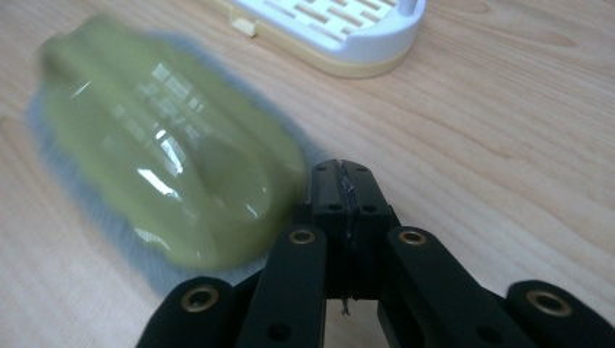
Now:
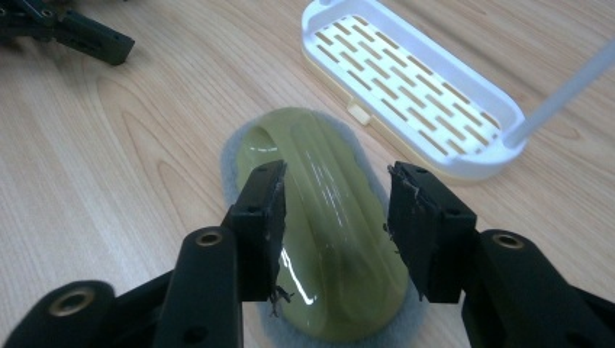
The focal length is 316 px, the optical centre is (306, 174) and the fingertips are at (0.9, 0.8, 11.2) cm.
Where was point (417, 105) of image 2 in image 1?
[305, 1]
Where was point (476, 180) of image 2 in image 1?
[383, 65]
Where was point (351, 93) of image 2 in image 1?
[230, 2]
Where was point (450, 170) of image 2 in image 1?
[348, 56]
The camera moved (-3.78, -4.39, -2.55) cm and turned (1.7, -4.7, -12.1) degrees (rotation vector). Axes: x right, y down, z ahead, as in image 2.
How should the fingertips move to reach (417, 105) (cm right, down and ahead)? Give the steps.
In image 1: (305, 1)
Lens distortion: small
Corrected for the turn = (305, 1) rotated by (-1.7, 4.7, 12.1) degrees = (366, 18)
Disparity in y = 18 - 105 = -87 px
Pixels from centre = 18 - 174 = -156 px
Depth = (focal length × move down - pixels from centre × move ahead) / disparity = (316 × (-4.39) - (-156) × (-2.55)) / (-87) = (-1387.24 - 397.8) / (-87) = -1785.04 / (-87) = 20.5 cm
Right of the camera = (x - centre x) × depth / focal length = (417 - 306) × 20.5 / 316 = 7.2 cm
Down from the camera = (y - centre y) × depth / focal length = (105 - 174) × 20.5 / 316 = -4.5 cm
Offset = (right, down, depth) - fingertips = (7.2, -4.5, 20.5) - (0.9, 0.8, 11.2) = (6.3, -5.3, 9.3) cm
If I closed now, would that point be between the fingertips? no
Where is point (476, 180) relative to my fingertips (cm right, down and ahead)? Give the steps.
In image 1: (383, 65)
Lens distortion: small
Corrected for the turn = (383, 65) rotated by (-1.7, 4.7, 12.1) degrees = (431, 94)
Disparity in y = 94 - 180 = -86 px
Pixels from centre = 94 - 174 = -80 px
Depth = (focal length × move down - pixels from centre × move ahead) / disparity = (316 × (-4.39) - (-80) × (-2.55)) / (-86) = (-1387.24 - 204) / (-86) = -1591.24 / (-86) = 18.5 cm
Right of the camera ≈ 10.1 cm
Down from the camera ≈ 0.3 cm
Offset = (right, down, depth) - fingertips = (10.1, 0.3, 18.5) - (0.9, 0.8, 11.2) = (9.2, -0.5, 7.3) cm
If I closed now, would that point be between the fingertips? no
